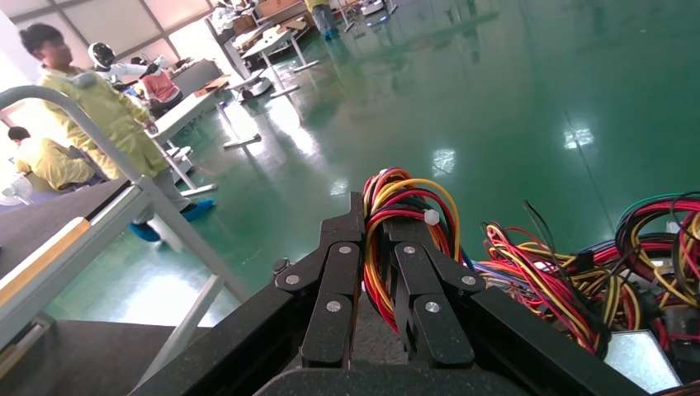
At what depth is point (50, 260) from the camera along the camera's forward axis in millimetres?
614

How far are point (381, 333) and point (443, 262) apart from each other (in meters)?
0.406

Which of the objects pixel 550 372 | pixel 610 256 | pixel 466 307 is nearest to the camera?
pixel 550 372

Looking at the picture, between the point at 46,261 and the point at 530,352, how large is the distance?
0.774 meters

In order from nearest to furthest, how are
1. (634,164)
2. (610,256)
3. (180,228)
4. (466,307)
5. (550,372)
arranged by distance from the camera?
(550,372)
(466,307)
(610,256)
(180,228)
(634,164)

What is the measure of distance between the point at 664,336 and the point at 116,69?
4.351 metres

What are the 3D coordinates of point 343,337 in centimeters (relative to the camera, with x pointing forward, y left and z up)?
(8.4, 0.2, -3.2)

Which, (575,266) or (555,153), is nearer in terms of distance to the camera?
(575,266)

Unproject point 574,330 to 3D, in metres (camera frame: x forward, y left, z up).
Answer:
(0.267, -0.168, -0.096)

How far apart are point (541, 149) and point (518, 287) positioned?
2032 mm

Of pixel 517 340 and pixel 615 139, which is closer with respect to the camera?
pixel 517 340

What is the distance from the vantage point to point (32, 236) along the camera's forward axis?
0.757m

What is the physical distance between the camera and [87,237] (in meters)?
0.665

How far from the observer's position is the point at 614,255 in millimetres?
290

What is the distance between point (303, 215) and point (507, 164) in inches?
54.65

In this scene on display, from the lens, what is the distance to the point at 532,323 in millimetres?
90

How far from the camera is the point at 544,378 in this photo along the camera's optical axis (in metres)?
0.082

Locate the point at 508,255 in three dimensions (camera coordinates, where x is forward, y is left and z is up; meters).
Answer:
(0.316, -0.139, -0.047)

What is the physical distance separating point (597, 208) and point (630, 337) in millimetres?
1622

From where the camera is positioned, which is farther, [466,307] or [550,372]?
[466,307]

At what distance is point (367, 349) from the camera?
1.585ft

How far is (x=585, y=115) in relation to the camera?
210.7 centimetres

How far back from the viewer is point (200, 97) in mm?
3646
